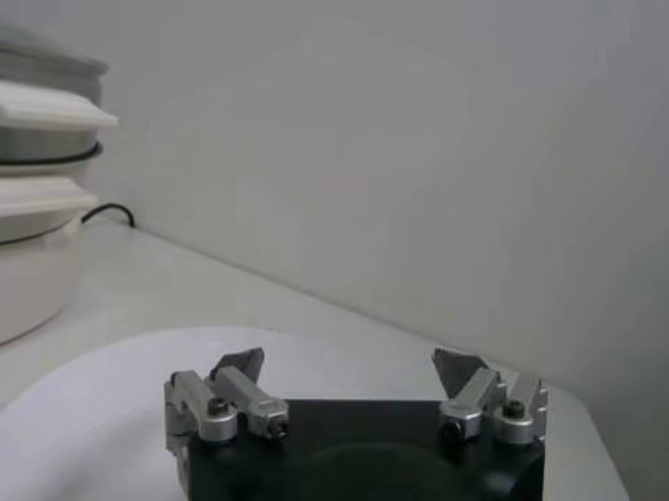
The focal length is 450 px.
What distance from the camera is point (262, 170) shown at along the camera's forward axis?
56.1 cm

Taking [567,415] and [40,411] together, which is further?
[567,415]

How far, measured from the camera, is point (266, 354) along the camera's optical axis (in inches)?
15.64

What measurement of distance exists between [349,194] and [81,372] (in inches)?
13.21

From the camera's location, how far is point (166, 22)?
56.8 cm

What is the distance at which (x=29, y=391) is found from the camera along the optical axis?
27.3 centimetres

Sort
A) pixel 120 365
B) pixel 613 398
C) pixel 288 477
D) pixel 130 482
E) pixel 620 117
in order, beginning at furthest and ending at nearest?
pixel 613 398
pixel 620 117
pixel 120 365
pixel 130 482
pixel 288 477

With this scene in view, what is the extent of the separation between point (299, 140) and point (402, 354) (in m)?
0.278

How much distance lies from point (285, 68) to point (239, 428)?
47.8 cm

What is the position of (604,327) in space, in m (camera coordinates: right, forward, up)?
(0.292, 0.482, -0.083)

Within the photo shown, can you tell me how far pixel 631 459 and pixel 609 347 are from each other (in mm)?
139

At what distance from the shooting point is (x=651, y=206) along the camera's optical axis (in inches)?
17.47

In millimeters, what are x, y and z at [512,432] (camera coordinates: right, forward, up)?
(58, 146, -59)

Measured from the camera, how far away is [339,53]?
0.511 m

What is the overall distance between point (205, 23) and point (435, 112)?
31.1 cm

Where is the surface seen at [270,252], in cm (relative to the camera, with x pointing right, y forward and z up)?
(-8.3, 57.9, -0.3)

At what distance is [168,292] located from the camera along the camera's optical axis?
0.485 meters

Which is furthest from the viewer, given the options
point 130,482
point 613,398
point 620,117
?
point 613,398

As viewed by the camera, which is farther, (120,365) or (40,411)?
(120,365)

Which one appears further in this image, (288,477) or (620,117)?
(620,117)

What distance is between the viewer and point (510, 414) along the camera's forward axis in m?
0.150

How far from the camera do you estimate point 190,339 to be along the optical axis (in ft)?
1.230

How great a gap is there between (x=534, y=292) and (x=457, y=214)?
12.1cm
